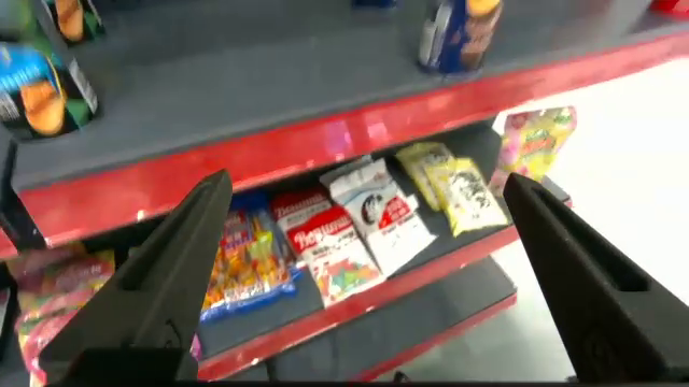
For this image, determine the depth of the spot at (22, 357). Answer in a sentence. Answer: Measured from the camera, the spot at (22, 357) is 53.4 centimetres away.
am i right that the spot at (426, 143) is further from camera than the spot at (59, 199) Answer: yes
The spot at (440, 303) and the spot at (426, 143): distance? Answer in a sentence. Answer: The actual distance between the spot at (440, 303) and the spot at (426, 143) is close to 49.8 centimetres.
